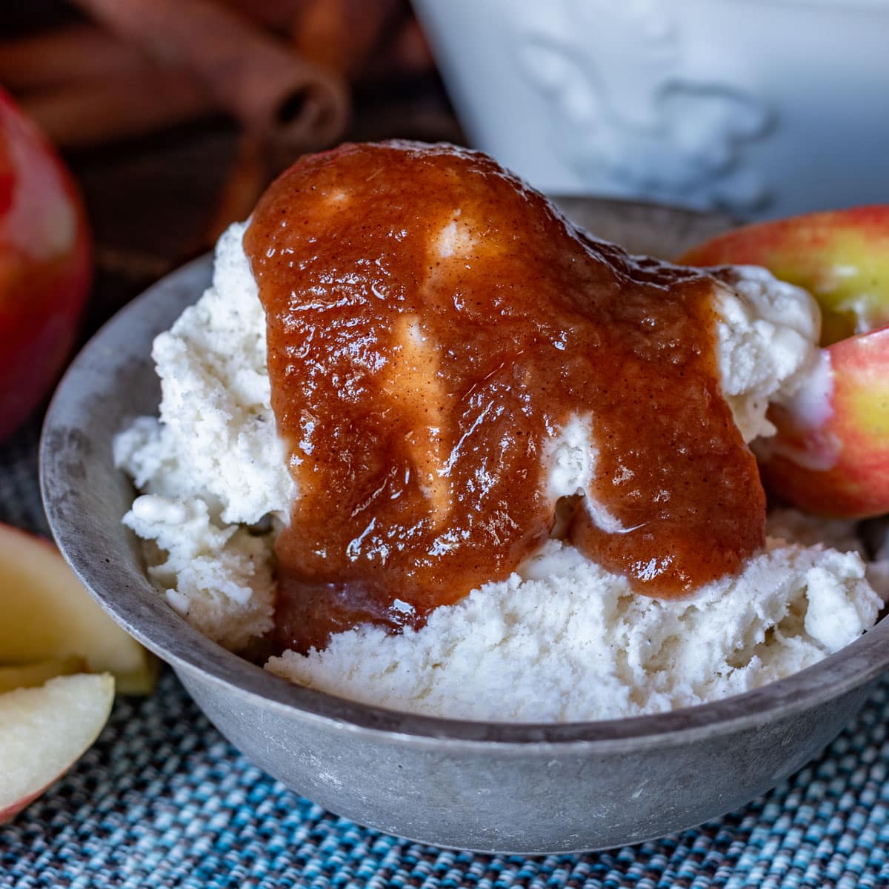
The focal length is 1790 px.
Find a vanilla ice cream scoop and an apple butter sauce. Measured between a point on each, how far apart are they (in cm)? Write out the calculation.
Vanilla ice cream scoop: pixel (248, 447), depth ≈ 21.3 cm
Apple butter sauce: pixel (478, 391), depth ≈ 21.0 cm
Difference in the image plane ≈ 2.8 cm
Depth difference = 21.3 - 21.0 = 0.3 cm
Straight-line distance = √(difference in the image plane² + depth difference²) = √(2.8² + 0.3²) = 2.8 cm
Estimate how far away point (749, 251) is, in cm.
24.6
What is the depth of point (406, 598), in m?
0.212
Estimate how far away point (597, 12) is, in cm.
27.4
